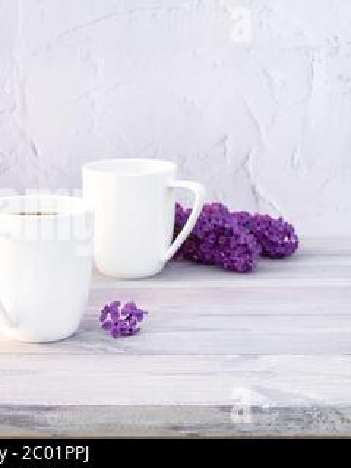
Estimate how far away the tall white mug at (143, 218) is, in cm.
130.3
